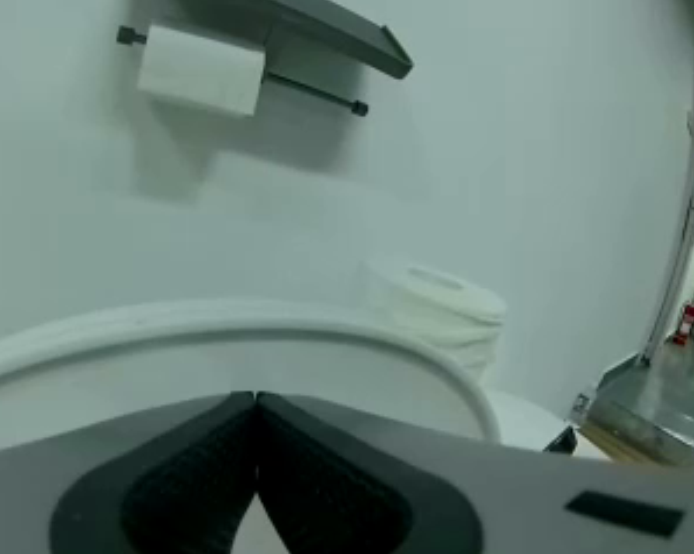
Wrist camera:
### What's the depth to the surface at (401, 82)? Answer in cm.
That's 42.8 cm.

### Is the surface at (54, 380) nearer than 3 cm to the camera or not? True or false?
False.

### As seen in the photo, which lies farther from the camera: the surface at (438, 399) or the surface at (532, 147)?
The surface at (532, 147) is the more distant one.

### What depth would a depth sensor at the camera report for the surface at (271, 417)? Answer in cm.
Maybe 10.0 cm.

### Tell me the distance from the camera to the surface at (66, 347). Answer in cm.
7.3 cm, roughly.

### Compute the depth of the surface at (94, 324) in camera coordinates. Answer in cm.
Around 7.9 cm.

